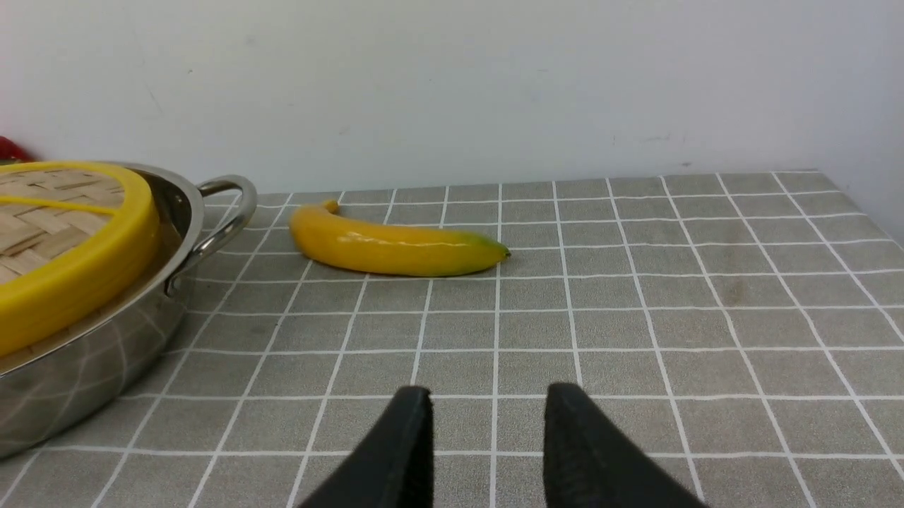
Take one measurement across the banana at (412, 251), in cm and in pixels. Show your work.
Physical size ≈ 15.9 cm
Endpoints: (289, 223), (485, 268)
Size in the image = sqrt((485 - 289)^2 + (268 - 223)^2) = 201 px
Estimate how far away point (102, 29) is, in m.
0.527
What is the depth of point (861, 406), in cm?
33.1
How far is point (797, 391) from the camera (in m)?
0.343
